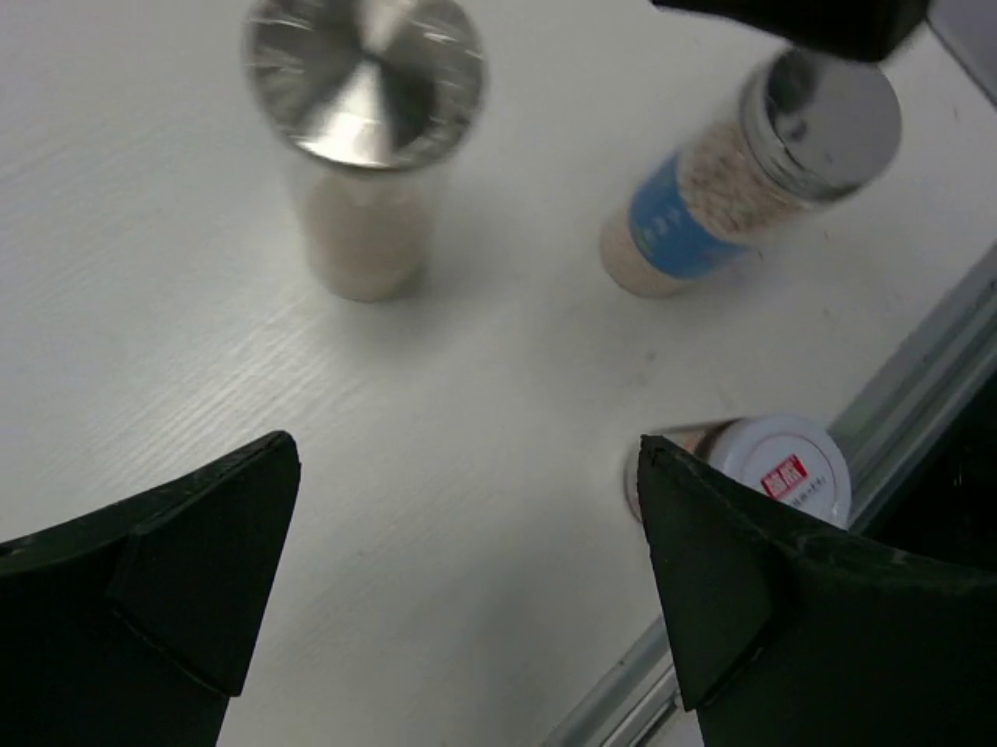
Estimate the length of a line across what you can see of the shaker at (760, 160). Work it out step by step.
Physical span ≈ 15.4 cm
Opposite edges: (603, 265), (886, 77)
Apparent span = sqrt((886 - 603)^2 + (265 - 77)^2) = 340 px
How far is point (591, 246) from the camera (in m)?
0.350
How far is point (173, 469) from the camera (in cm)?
28.8
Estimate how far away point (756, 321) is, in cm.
36.5
